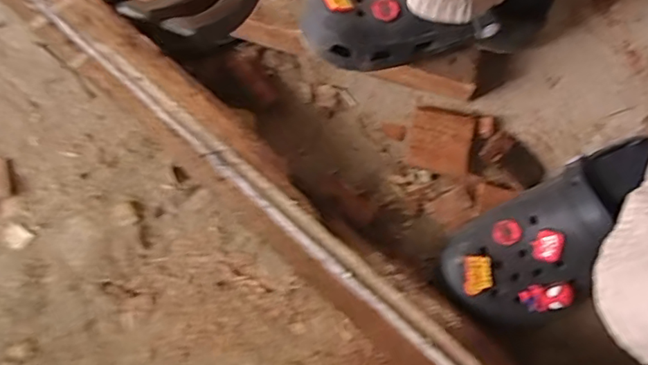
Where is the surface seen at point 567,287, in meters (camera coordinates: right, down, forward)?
(0.208, 0.090, 0.463)

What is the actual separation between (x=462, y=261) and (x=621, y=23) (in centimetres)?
33.1

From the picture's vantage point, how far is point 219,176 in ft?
1.60

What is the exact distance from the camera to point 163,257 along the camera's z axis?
1.739 feet

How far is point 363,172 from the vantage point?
0.54m

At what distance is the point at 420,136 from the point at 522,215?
4.99 inches

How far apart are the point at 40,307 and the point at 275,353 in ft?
0.70

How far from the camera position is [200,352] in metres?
0.51

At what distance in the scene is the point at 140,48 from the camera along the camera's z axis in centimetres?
51.9

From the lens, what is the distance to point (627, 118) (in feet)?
1.79

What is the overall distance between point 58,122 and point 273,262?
255 millimetres

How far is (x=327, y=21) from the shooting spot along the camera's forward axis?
17.40 inches

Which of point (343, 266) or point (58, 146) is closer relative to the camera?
point (343, 266)

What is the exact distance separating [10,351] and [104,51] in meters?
0.28

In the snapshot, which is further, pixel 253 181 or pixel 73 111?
pixel 73 111

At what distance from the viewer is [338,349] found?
1.654 ft

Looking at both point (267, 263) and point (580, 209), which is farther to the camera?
point (267, 263)

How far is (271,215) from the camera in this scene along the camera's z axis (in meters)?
0.48

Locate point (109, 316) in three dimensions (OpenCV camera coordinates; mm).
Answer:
(-190, 118, 520)

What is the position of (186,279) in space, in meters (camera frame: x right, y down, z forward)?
(-0.125, 0.088, 0.525)

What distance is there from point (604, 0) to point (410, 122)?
0.26 m
